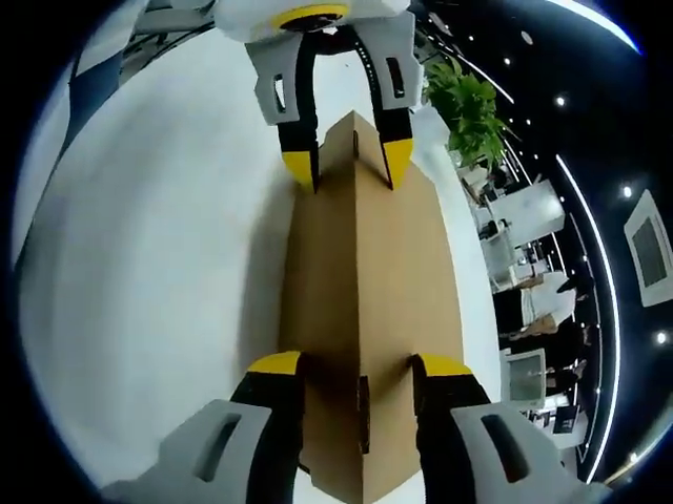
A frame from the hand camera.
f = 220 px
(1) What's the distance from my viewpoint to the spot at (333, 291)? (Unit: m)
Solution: Approx. 0.114 m.
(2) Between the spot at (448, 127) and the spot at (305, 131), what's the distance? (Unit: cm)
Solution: Approx. 59.7 cm.
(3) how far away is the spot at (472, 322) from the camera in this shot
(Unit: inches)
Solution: Approx. 19.9 in.
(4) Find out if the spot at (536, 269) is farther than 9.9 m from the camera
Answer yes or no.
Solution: No.
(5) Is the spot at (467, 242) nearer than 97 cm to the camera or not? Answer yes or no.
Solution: Yes.
